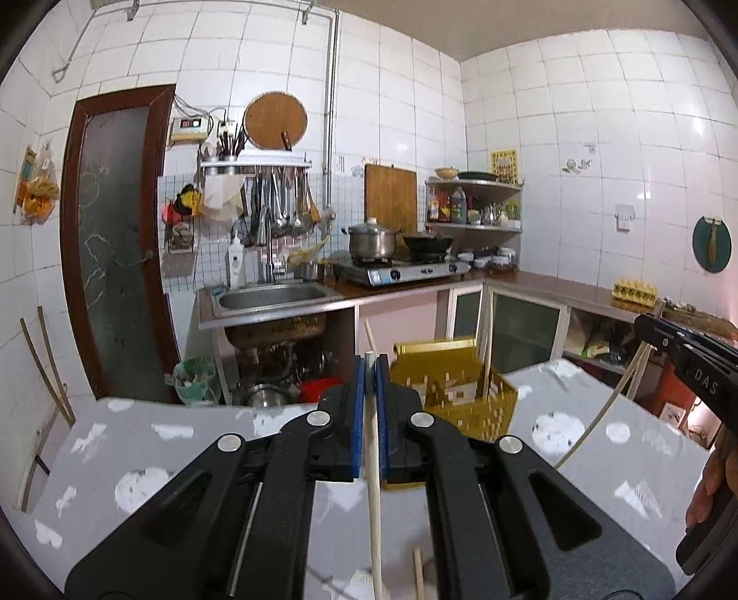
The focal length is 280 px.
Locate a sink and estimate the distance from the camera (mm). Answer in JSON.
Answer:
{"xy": [271, 295], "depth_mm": 1216}

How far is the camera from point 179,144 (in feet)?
3.459

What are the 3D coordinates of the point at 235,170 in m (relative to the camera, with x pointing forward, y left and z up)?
(1.193, 0.652, 0.606)

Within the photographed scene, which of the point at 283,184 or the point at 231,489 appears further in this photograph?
the point at 283,184

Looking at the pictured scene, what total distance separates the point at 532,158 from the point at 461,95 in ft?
3.101

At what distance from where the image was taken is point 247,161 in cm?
121.1

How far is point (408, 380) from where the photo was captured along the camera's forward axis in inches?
12.95

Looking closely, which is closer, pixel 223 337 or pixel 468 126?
pixel 223 337

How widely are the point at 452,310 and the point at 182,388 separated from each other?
1.393 meters

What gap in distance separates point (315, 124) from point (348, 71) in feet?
1.631

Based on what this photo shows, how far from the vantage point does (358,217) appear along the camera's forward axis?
172.3cm

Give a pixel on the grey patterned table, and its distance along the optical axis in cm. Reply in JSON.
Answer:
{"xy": [161, 438], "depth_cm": 30.7}

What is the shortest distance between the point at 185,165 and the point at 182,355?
0.996 meters

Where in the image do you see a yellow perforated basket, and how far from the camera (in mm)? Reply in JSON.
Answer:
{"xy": [461, 393], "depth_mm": 345}

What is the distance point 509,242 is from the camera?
200.7 centimetres

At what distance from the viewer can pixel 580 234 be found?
152.0 cm

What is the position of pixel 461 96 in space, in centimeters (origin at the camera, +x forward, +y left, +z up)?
(204.5, -84.1, 180.2)

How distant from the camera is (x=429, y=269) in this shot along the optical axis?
1446mm

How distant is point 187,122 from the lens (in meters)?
1.012

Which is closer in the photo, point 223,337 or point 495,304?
point 223,337

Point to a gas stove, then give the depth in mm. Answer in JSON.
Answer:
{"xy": [406, 270], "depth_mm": 1357}

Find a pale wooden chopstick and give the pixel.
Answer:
(374, 485)
